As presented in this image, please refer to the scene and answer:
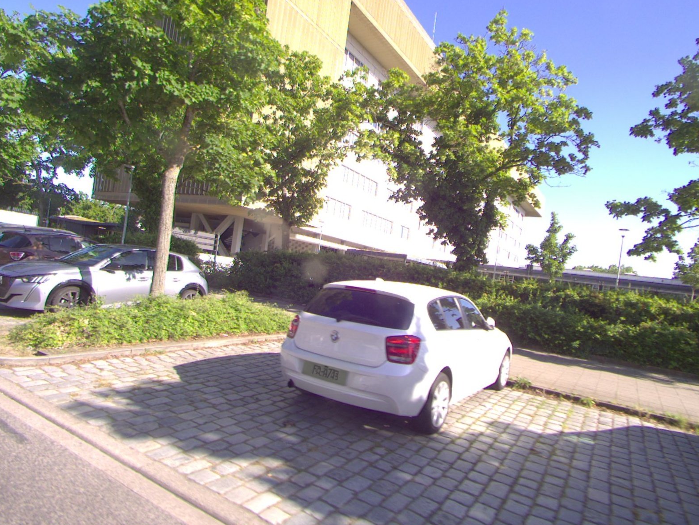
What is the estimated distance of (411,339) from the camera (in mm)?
4081

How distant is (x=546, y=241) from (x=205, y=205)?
24066 millimetres

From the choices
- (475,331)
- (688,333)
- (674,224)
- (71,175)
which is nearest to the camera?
(475,331)

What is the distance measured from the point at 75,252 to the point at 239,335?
14.2 feet

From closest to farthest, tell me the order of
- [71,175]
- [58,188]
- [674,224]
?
[674,224] < [71,175] < [58,188]

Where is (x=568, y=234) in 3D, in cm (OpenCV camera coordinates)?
(1426, -178, 2799)

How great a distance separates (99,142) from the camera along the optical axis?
7678 millimetres

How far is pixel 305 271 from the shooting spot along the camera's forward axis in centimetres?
1485

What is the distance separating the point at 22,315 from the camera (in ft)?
26.9

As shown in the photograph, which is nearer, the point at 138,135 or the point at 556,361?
the point at 138,135

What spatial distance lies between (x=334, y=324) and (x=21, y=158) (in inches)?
638

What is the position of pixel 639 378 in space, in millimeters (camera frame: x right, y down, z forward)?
(5707, 2193, 8368)

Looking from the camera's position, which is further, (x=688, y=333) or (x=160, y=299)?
(x=688, y=333)

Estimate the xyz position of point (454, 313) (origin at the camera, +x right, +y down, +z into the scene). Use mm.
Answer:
(1193, 556, 4937)

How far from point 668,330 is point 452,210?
6.33 metres

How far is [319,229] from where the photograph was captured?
3891cm

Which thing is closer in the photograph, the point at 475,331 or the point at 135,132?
the point at 475,331

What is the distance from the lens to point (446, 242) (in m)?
13.7

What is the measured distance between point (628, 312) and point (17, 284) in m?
12.5

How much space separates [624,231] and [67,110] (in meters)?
28.6

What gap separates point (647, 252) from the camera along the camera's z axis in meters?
12.9

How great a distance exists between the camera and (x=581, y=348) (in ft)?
32.7

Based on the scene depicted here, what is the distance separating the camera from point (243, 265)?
1749cm
